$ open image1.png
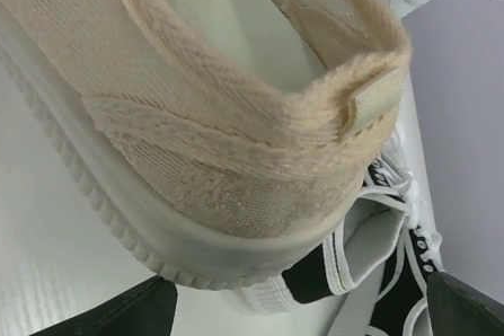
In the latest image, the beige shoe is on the left.
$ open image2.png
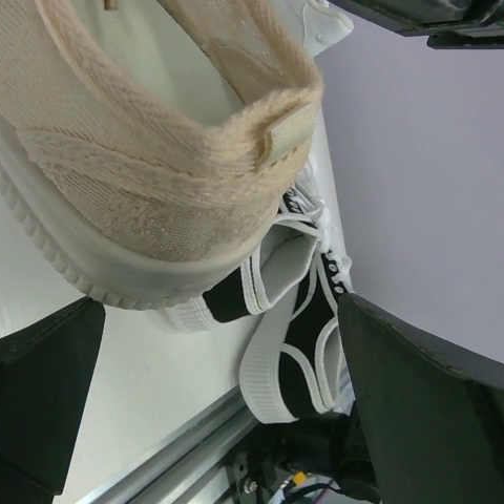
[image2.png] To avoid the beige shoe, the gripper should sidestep right.
